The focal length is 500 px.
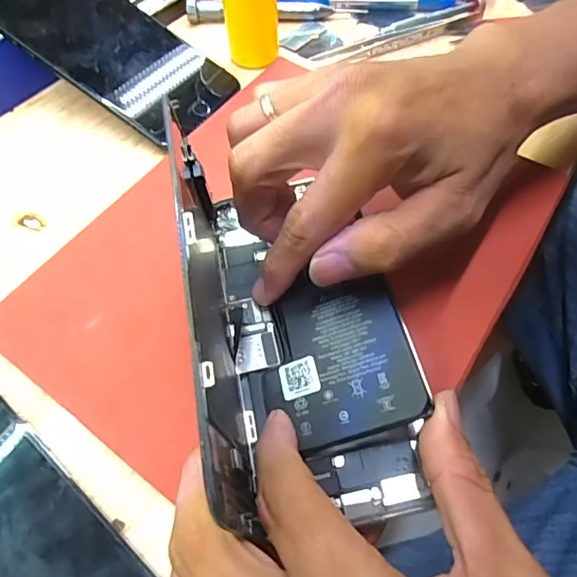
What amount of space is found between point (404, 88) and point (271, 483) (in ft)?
0.47

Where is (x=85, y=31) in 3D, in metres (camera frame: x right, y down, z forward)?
(-0.127, -0.160, 0.298)

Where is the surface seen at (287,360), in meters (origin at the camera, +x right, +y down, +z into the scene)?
(0.000, 0.030, 0.210)

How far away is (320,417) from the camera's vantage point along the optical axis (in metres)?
0.19

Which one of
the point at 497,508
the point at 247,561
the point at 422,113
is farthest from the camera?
the point at 422,113

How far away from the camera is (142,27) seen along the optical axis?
31.1 cm

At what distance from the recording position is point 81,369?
219 mm

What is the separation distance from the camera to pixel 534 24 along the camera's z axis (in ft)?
0.73

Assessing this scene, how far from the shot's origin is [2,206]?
274 mm

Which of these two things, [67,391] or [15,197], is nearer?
[67,391]

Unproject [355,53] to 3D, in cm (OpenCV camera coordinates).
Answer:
(4.6, -16.3, 33.8)

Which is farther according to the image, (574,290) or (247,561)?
(574,290)

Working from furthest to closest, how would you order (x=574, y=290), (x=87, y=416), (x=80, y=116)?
(x=574, y=290) > (x=80, y=116) > (x=87, y=416)

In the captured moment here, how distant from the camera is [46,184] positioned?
0.29 meters

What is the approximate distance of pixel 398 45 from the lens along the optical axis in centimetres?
34.4

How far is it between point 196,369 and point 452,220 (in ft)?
0.37

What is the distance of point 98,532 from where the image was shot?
0.594 ft

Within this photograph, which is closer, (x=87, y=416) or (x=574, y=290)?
(x=87, y=416)

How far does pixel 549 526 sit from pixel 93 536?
13.38 inches

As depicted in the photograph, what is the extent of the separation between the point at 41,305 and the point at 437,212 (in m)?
0.18

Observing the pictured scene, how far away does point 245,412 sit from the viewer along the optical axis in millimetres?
202

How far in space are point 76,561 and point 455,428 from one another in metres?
0.14

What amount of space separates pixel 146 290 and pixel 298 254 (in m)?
0.08
